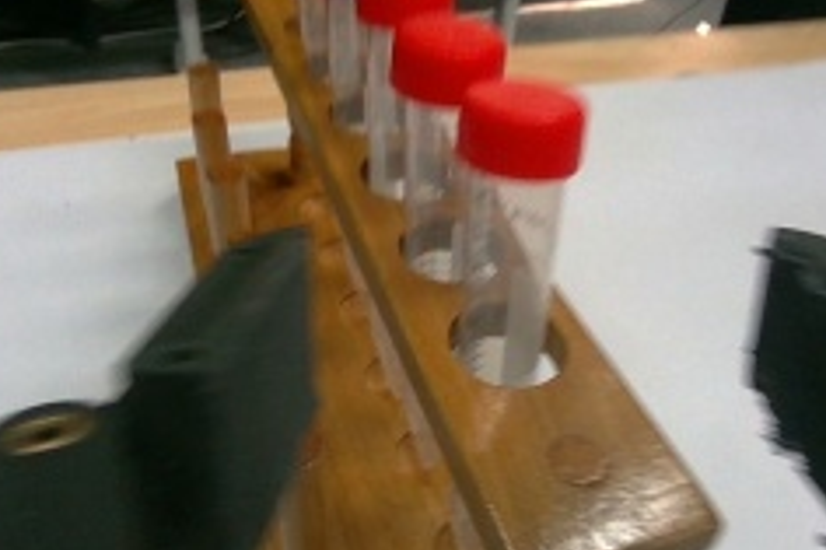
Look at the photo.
The camera is separated from the wooden rack by 122 mm.
To fit around the red screw cap near x=519, y=141, the fingers should spread 18 mm.
Relative to the camera, the red screw cap near x=519, y=141 sits at a depth of 114 mm.
